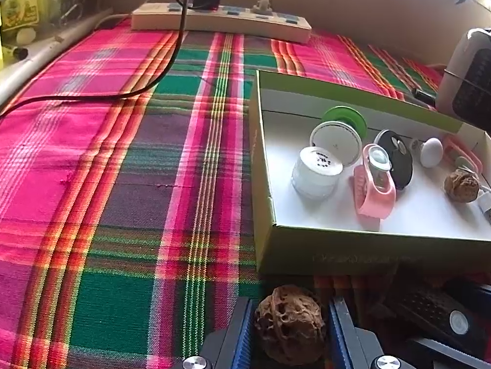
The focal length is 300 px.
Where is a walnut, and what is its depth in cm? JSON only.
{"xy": [288, 321], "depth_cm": 10.1}
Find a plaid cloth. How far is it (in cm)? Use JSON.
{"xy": [89, 243], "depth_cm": 12.4}
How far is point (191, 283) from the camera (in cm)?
12.8
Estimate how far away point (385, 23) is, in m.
0.47
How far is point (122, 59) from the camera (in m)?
0.24
